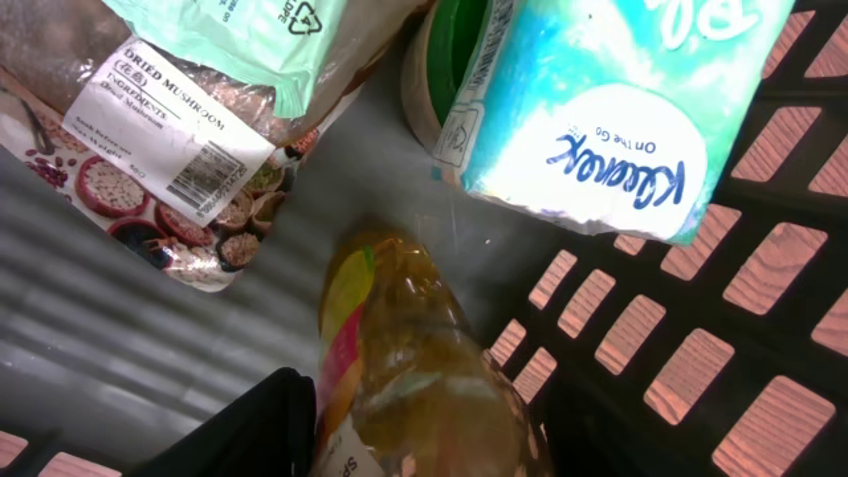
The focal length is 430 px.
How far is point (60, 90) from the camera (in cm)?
11.8
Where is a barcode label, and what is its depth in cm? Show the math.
Pixel: (213, 171)
Edge pixels: (190, 163), (226, 195)
Size in pixels = √((226 − 190)² + (195 − 163)²) = 48 px
Real size ≈ 1.5 cm
Depth = focal length × real size / size in pixels = 430 × 1.5 / 48 = 13.4 cm
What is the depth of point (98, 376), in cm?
17.8
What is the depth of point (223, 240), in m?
0.154
